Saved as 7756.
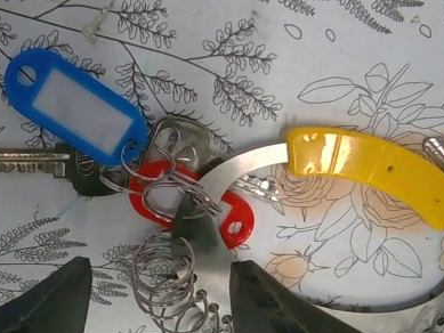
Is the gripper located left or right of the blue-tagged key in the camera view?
right
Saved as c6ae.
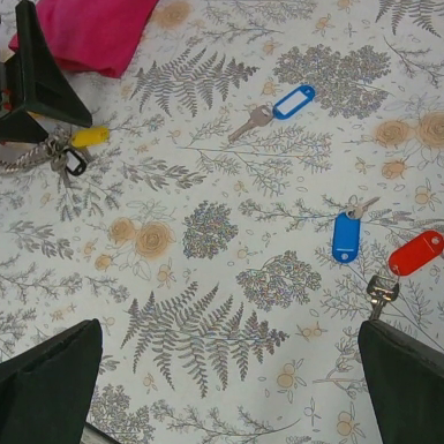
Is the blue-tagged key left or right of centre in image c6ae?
right
